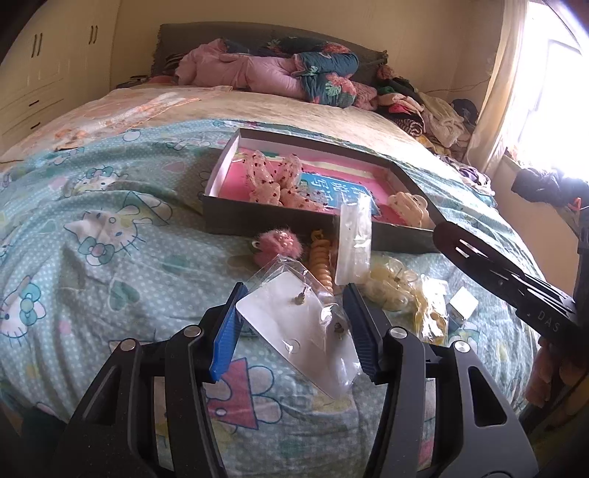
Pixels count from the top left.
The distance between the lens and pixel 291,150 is 38.1 centimeters.
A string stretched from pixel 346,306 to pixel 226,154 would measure 25.7 centimeters.
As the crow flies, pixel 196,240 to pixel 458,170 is 171.6 centimeters.
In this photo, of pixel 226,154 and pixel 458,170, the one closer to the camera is pixel 226,154.
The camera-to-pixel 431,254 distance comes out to 24.7 centimeters.
